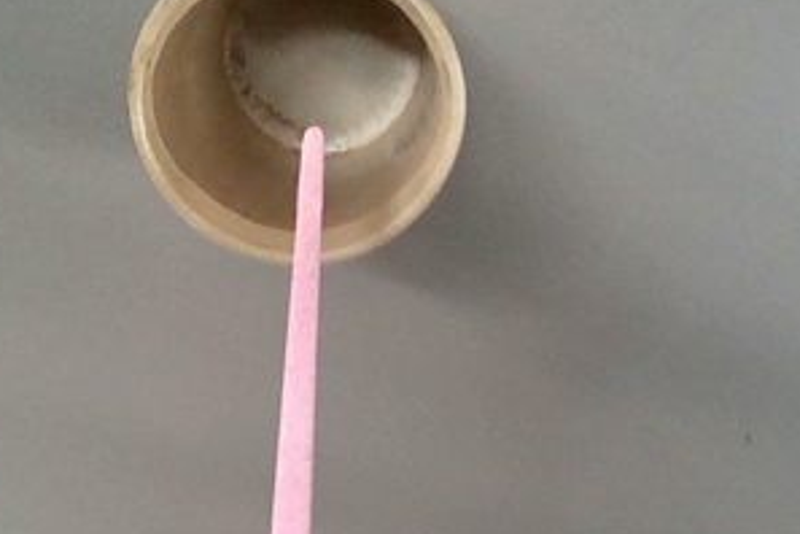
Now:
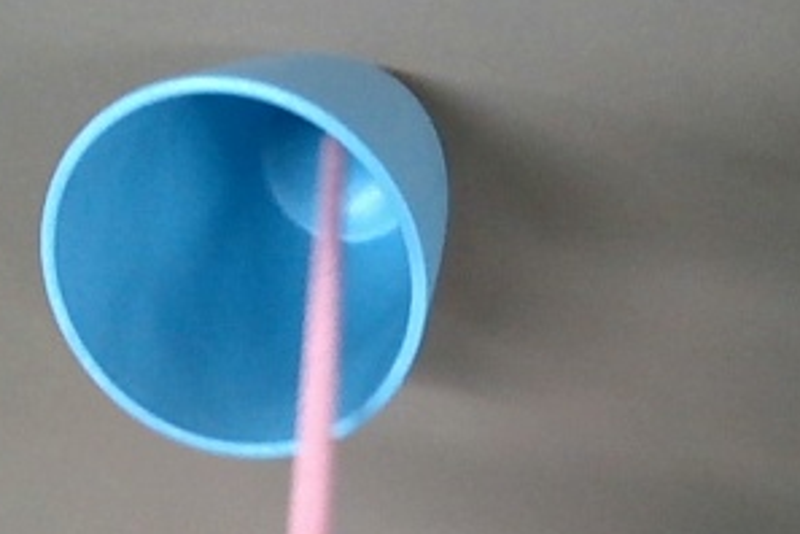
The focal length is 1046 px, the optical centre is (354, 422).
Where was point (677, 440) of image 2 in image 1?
out of view
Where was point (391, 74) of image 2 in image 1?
out of view
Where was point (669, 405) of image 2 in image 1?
out of view
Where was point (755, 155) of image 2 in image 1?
out of view
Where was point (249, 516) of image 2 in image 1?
out of view
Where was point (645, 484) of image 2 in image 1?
out of view
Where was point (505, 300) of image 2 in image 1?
out of view
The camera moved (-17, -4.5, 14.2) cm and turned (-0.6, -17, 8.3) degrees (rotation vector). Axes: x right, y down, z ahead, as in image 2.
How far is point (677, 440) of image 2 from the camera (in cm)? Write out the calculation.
Same point in image 1: out of view, so can't triangulate
Depth ≈ 31.4 cm
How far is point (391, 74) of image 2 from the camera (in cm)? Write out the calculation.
Same point in image 1: out of view, so can't triangulate
Depth ≈ 28.4 cm
